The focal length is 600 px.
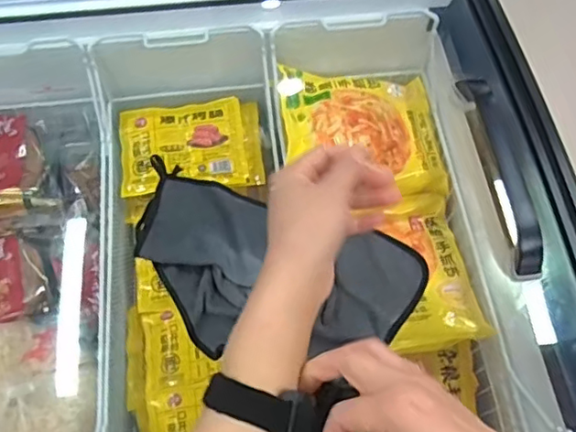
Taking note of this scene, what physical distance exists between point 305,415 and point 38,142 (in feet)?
2.526

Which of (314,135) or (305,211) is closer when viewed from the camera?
(305,211)

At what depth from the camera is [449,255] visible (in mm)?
916

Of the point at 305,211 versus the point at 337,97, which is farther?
the point at 337,97

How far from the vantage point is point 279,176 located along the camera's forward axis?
0.441m

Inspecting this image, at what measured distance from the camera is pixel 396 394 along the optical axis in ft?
1.138

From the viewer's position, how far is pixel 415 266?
0.685m

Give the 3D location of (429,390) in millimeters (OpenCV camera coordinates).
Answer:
(84, 103, 352)

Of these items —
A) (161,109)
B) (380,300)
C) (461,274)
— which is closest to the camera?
(380,300)

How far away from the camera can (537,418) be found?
75.5cm

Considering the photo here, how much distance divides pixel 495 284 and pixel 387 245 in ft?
0.799

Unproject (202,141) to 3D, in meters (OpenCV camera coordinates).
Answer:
(-0.141, -0.123, 0.986)

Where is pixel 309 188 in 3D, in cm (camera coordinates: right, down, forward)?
(1.5, -2.0, 42.4)

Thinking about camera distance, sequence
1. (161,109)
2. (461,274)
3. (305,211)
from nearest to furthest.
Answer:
(305,211) → (461,274) → (161,109)

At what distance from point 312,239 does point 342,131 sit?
0.577 m

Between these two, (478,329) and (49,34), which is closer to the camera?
(478,329)

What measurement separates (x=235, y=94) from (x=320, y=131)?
0.610ft

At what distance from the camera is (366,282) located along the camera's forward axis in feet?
2.238

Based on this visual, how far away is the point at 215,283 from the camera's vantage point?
67.1cm

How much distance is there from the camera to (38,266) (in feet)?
3.131

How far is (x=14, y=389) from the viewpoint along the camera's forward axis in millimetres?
804

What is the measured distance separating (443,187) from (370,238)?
1.012ft

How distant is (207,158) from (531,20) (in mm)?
1698
